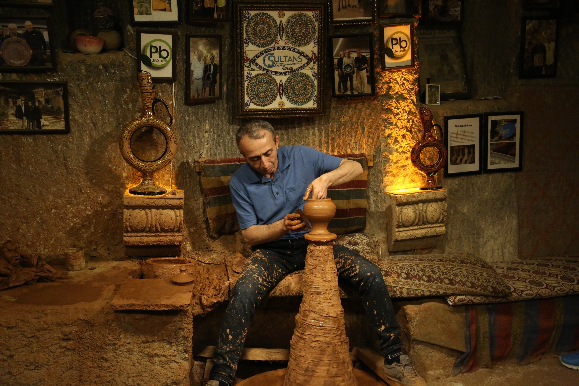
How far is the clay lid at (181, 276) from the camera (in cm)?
309.0
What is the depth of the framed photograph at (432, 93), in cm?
413.7
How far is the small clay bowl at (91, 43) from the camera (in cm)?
351.8
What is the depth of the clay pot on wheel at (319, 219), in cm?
255.3
